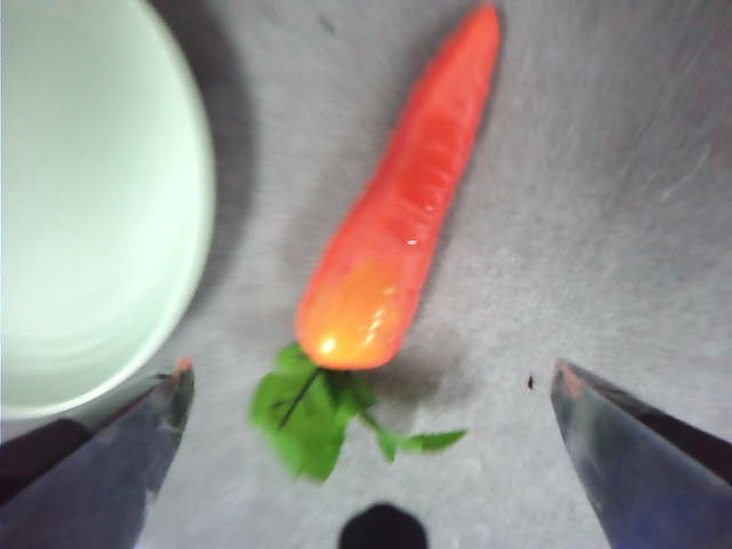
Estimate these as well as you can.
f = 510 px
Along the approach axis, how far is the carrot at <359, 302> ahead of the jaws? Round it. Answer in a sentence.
The remaining forward travel before the fingers are even with the carrot at <359, 302> is 0.05m.
